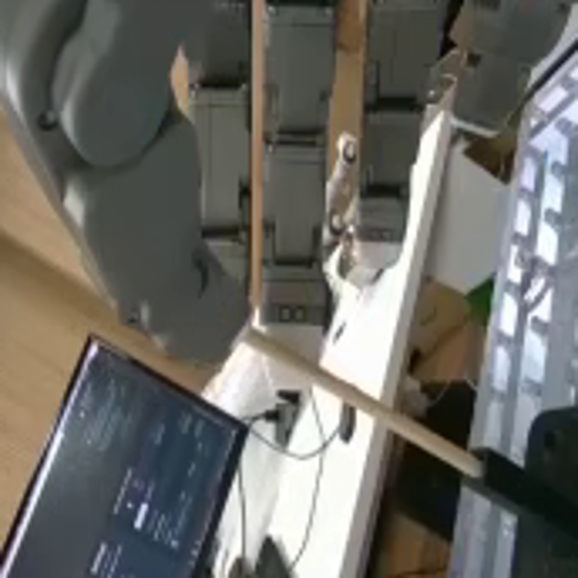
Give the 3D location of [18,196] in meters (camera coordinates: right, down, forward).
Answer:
(-1.421, -0.366, 2.366)

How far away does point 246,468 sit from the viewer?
1.079 meters

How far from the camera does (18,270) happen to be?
8.231ft

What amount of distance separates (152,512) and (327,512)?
373 mm

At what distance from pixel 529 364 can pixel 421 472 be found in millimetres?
720

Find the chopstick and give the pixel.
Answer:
(357,394)

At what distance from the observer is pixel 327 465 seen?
63.4cm

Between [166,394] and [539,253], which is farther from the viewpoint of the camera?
[166,394]

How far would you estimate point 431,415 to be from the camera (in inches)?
36.62

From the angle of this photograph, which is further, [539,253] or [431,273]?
[431,273]

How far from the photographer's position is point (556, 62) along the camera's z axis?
1.014 ft

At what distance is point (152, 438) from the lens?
828mm

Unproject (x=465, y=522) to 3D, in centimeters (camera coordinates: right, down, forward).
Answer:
(8.9, 8.9, 23.6)

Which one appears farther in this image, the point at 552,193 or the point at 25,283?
the point at 25,283

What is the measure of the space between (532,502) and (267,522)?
0.723m

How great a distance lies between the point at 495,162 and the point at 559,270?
209.0 centimetres

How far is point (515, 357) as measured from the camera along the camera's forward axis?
247 millimetres

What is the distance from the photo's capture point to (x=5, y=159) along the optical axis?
2.381 metres
